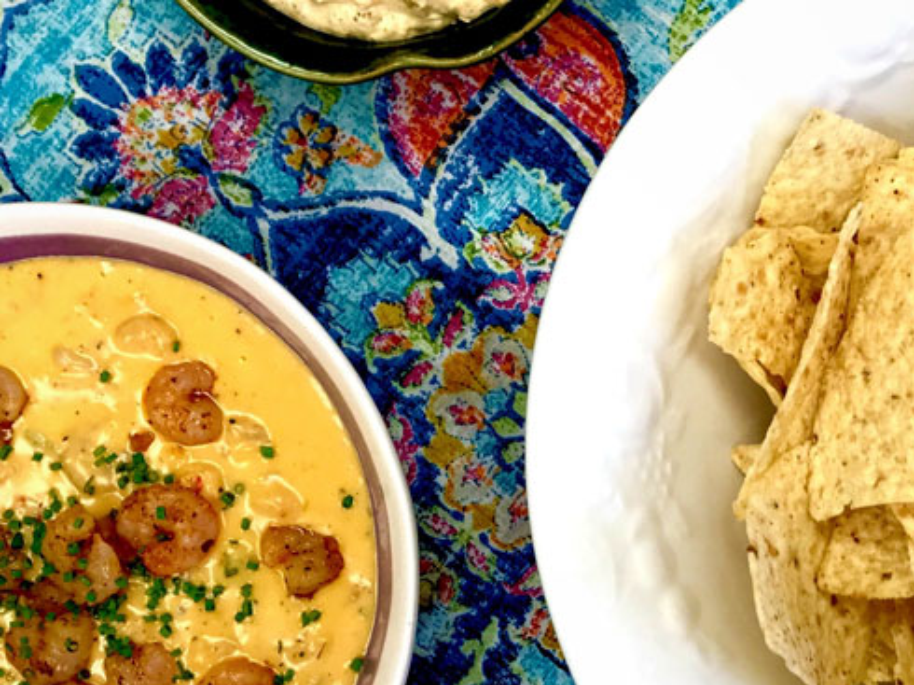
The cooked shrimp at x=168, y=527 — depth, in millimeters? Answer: The camera sees the cooked shrimp at x=168, y=527 at a depth of 518mm.
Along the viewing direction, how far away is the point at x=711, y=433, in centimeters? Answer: The distance between the lens and the point at x=711, y=433 is 49.2cm.
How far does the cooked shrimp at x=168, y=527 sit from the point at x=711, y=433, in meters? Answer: The estimated distance from the cooked shrimp at x=168, y=527 to the point at x=711, y=433 is 0.146m.
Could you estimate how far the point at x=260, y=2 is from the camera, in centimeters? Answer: Along the camera's viewing axis, the point at x=260, y=2 is 51.2cm out.
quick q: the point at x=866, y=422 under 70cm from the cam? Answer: yes
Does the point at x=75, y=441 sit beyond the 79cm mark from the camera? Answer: no
